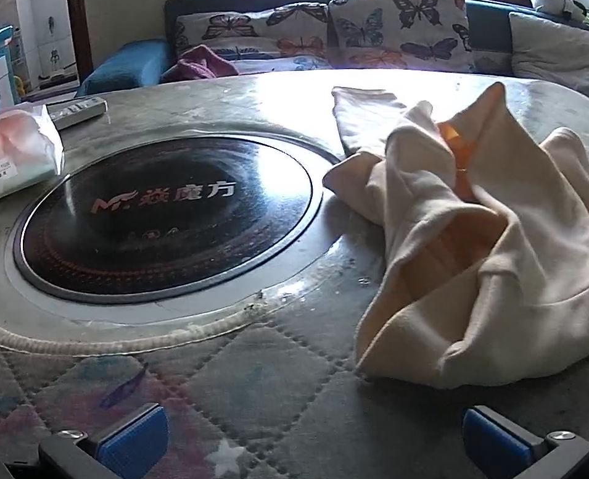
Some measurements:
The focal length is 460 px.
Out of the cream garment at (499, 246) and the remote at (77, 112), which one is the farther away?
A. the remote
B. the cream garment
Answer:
A
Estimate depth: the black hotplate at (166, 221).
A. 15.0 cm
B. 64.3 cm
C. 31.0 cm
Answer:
C
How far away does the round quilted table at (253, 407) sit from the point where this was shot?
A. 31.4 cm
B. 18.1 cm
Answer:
B
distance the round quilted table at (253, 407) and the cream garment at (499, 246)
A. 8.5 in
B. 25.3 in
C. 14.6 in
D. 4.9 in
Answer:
D
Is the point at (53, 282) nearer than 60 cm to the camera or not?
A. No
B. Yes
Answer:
B
